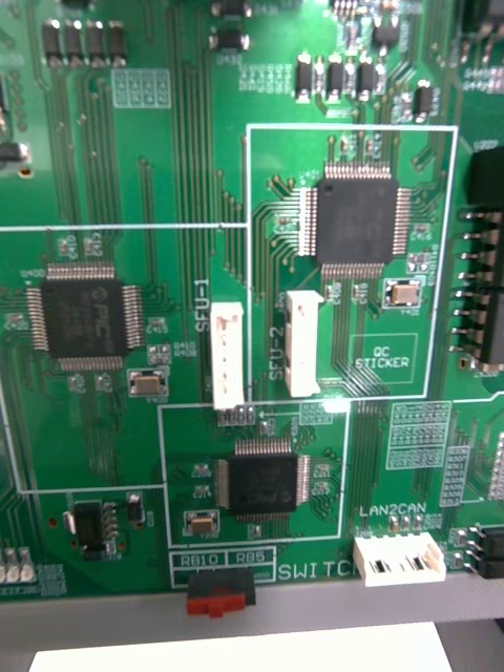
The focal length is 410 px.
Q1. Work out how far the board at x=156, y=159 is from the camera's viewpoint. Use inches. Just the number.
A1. 1.8

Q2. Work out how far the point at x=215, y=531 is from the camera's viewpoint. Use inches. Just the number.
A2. 2.4

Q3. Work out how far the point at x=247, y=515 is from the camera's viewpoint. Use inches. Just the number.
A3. 2.4

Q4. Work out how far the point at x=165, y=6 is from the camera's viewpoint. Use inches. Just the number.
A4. 1.7

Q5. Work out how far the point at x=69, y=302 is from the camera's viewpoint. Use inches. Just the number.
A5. 2.0

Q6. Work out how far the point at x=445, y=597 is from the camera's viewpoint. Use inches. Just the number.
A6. 2.7

